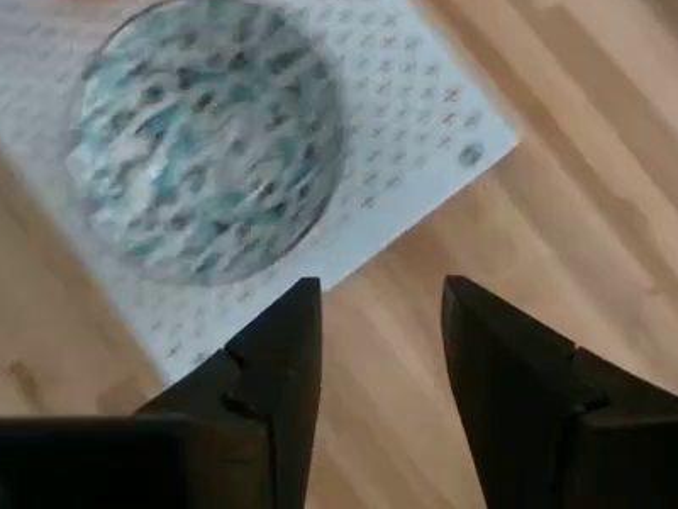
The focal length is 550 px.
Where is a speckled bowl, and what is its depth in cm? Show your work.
Location: (209, 138)
Edge pixels: (78, 118), (340, 164)
Apparent size = √((340 - 78)² + (164 - 118)²) = 266 px
Actual size ≈ 14.5 cm
Depth = focal length × actual size / apparent size = 550 × 14.5 / 266 = 30.0 cm
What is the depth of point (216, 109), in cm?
27.7
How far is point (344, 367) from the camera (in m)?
0.416
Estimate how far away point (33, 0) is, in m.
0.297
